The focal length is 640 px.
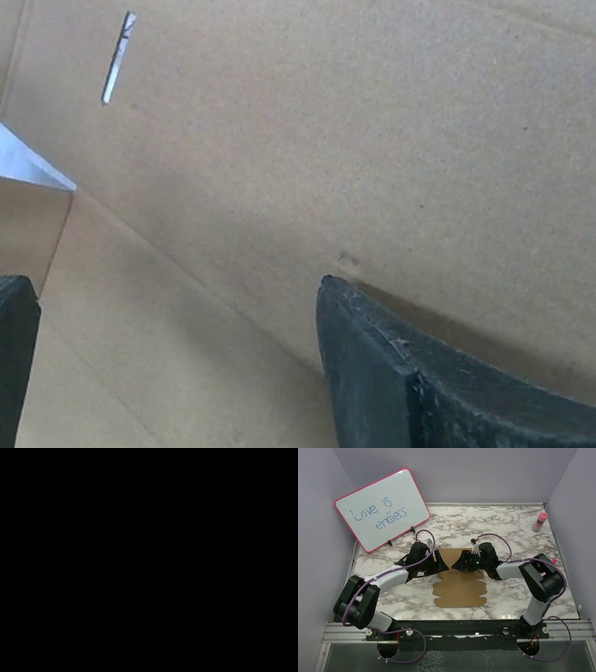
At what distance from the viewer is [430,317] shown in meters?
0.144

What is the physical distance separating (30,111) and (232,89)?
9.6cm

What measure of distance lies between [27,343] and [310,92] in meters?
0.089

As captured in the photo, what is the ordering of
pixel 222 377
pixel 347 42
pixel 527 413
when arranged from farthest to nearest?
1. pixel 222 377
2. pixel 347 42
3. pixel 527 413

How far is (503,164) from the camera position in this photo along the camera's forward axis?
0.135 meters

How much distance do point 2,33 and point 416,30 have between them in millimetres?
164

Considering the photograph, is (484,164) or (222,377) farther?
(222,377)

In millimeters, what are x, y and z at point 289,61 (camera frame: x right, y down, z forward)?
(-3, -41, 161)

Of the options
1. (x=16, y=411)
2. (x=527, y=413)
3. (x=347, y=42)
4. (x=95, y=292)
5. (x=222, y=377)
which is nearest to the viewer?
(x=527, y=413)

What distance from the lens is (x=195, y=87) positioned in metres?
0.178

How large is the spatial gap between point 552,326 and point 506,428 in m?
0.071

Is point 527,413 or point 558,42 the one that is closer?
point 527,413

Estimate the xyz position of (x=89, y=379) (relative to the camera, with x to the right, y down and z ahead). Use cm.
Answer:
(-7.0, 5.2, 20.7)

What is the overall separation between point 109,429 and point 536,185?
147mm

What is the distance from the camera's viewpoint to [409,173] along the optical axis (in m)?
0.145

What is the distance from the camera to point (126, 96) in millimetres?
194

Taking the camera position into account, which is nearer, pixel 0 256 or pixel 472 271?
pixel 472 271

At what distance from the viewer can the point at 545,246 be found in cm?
13.1

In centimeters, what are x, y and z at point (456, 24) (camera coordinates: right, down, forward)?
(3.2, -4.2, 13.9)

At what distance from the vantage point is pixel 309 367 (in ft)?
0.526

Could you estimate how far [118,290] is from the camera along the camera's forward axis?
19.8cm

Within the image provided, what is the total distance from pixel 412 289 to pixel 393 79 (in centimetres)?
4.6

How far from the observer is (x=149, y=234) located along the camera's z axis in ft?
0.622
